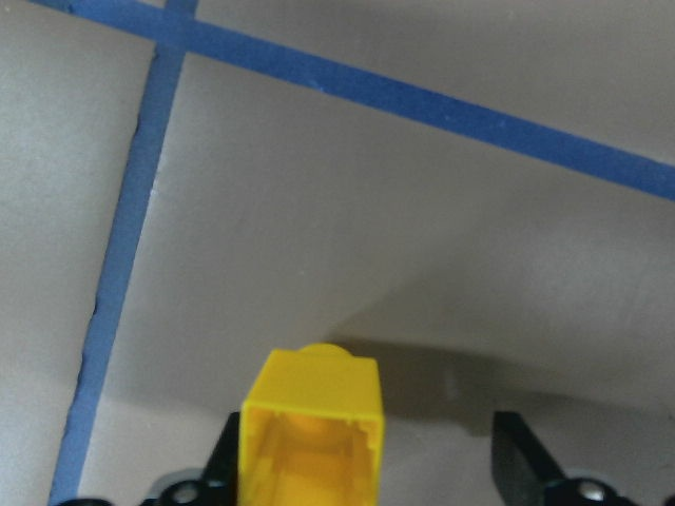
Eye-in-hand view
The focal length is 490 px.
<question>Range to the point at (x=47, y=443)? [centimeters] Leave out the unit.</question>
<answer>18.1</answer>
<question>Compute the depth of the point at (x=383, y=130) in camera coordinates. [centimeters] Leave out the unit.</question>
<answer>15.5</answer>
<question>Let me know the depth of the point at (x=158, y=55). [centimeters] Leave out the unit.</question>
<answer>15.6</answer>
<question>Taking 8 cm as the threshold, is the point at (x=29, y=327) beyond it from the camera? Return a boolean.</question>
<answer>true</answer>
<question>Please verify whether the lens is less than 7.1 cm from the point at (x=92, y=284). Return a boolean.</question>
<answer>false</answer>
